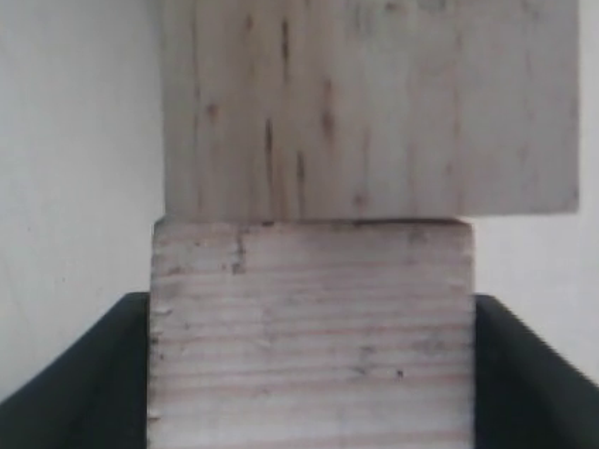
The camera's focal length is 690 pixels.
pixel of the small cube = <310, 420>
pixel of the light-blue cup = No light-blue cup in this image
